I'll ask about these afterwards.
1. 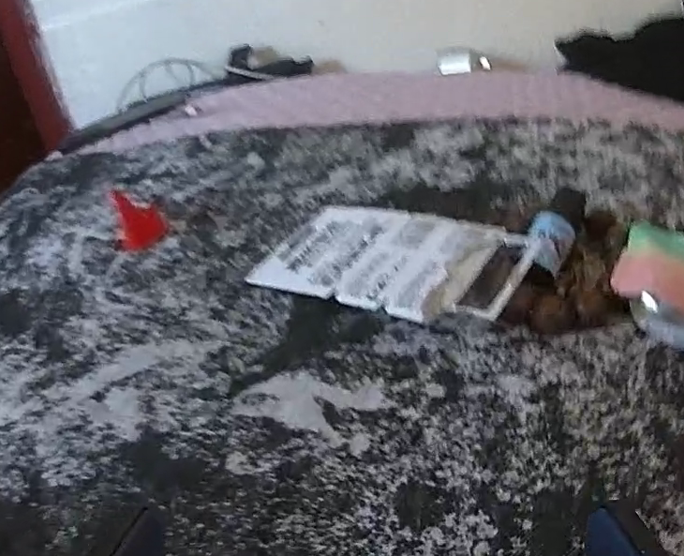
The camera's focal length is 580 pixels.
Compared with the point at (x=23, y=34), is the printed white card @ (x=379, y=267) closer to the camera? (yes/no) yes
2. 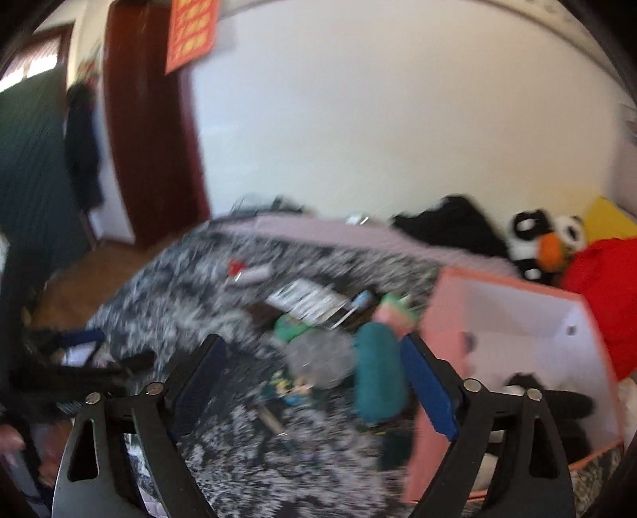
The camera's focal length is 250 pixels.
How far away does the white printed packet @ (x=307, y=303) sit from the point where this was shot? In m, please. 0.443 m or so.
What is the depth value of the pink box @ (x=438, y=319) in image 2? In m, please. Maybe 0.317 m.
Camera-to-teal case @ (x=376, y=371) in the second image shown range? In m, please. Looks like 0.306 m.
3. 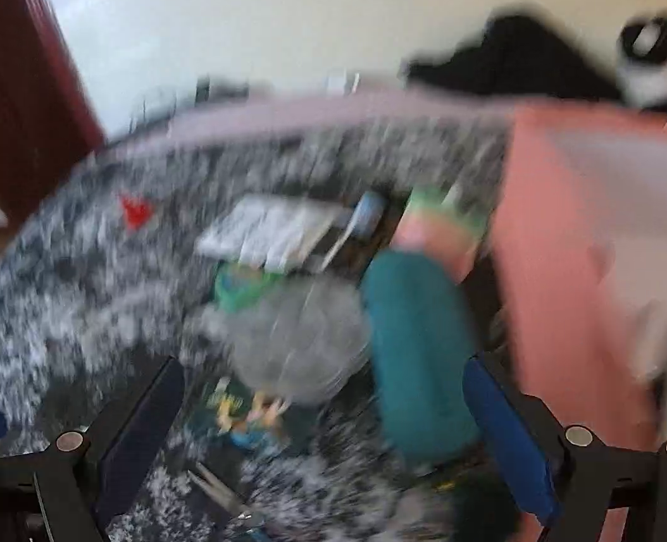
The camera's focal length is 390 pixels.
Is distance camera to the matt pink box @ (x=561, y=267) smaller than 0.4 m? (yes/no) yes
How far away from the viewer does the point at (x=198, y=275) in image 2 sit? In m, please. That's 0.541 m.
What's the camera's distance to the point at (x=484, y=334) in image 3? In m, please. 0.278 m, roughly.
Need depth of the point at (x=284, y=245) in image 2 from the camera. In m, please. 0.634 m from the camera.
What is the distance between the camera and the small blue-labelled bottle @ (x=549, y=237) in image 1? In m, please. About 0.303 m.
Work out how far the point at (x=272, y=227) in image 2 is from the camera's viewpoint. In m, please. Approximately 0.726 m.
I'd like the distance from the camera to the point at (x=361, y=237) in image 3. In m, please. It's about 0.343 m away.
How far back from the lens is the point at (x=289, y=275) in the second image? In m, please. It's 0.530 m away.
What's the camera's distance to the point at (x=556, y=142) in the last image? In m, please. Depth: 0.254 m.
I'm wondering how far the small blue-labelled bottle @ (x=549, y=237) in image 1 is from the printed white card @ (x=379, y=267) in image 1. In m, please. Roughly 0.096 m in a straight line.
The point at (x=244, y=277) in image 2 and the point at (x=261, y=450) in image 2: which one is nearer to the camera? The point at (x=261, y=450) in image 2 is the nearer one.
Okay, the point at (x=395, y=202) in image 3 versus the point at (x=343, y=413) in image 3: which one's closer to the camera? Looks like the point at (x=343, y=413) in image 3.
